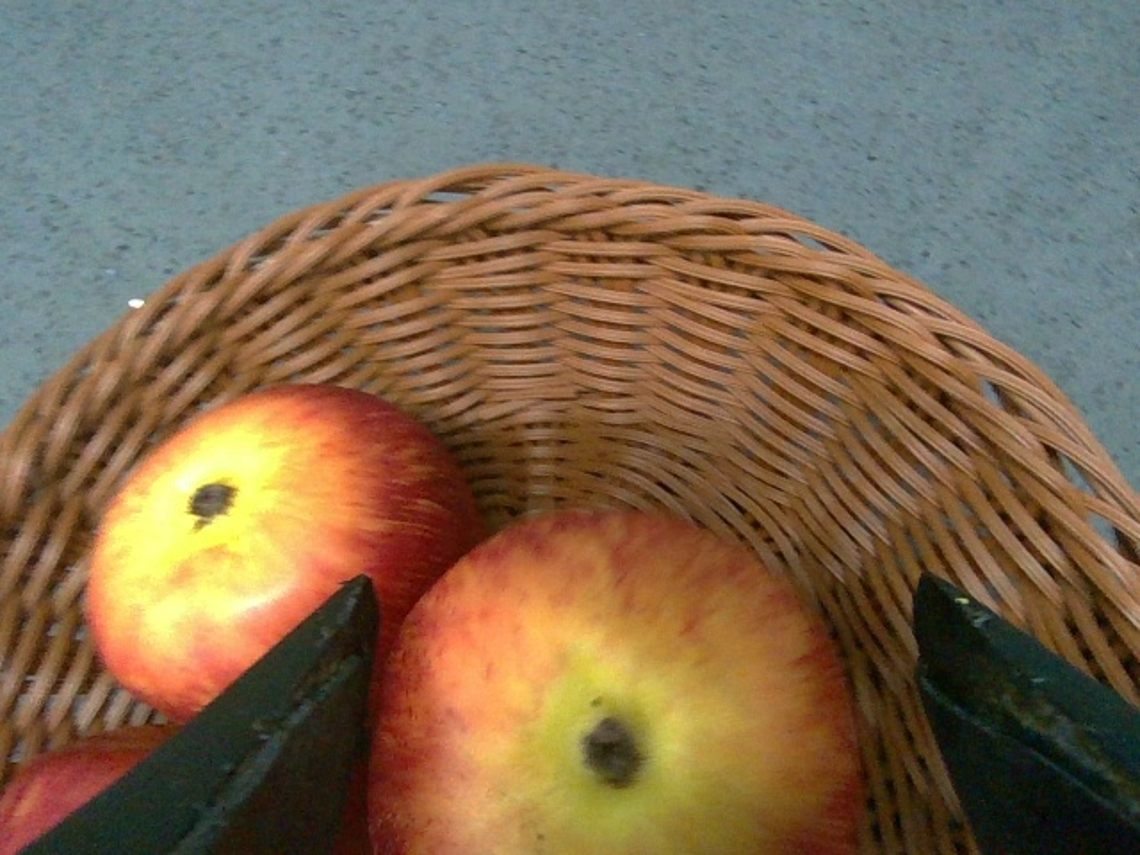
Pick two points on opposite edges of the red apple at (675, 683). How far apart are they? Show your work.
Actual size ≈ 6.4 cm
Edge pixels: (382, 683), (846, 683)
Apparent size = 846 − 382 = 464 px
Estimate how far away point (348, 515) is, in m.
0.122
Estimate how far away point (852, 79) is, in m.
0.263
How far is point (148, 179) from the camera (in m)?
0.257
